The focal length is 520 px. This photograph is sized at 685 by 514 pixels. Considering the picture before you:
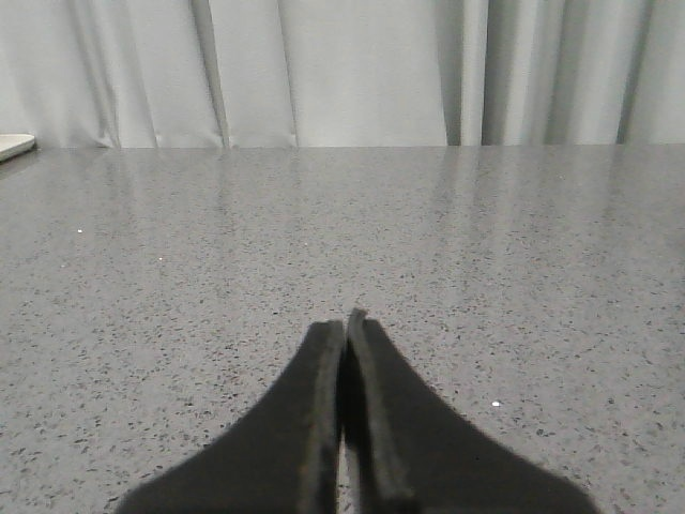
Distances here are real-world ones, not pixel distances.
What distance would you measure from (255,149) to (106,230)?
285 mm

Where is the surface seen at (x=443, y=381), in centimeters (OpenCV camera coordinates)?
(4.7, 6.9, 24.6)

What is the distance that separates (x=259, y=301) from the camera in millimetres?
317

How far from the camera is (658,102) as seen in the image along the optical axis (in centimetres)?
68.0

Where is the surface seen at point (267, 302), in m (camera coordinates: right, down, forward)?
(-0.046, 0.042, 0.315)

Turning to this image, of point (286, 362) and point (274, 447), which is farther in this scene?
point (286, 362)

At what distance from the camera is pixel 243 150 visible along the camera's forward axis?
2.220ft

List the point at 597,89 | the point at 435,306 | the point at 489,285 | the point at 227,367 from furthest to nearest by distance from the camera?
the point at 597,89 → the point at 489,285 → the point at 435,306 → the point at 227,367

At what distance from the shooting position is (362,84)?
657 mm

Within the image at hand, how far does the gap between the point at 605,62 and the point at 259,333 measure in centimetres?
57.7

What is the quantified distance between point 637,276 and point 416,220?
0.165 metres

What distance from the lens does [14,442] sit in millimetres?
215

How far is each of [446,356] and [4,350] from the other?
229 mm

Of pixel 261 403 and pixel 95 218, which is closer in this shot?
pixel 261 403

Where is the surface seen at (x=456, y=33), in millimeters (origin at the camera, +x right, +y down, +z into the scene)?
(138, -244, 646)

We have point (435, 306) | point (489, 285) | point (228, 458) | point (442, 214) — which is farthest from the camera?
point (442, 214)

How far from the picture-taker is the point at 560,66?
2.214 ft

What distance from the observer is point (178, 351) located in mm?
271

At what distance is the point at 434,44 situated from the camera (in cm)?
63.7

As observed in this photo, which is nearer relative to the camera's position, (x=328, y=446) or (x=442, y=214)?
(x=328, y=446)

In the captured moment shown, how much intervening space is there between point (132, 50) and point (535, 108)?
511 millimetres

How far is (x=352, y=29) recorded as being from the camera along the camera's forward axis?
635mm

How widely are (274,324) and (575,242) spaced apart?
236 mm
